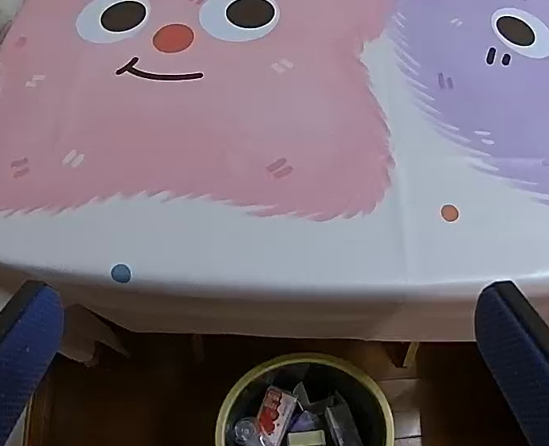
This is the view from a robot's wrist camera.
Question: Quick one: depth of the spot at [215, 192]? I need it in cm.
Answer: 31.9

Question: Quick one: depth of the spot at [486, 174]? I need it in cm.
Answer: 32.8

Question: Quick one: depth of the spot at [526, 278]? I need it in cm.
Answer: 29.6

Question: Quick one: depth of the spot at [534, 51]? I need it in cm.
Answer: 38.2

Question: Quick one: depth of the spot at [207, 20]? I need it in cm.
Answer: 38.6

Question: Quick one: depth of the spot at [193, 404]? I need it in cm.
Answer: 86.6

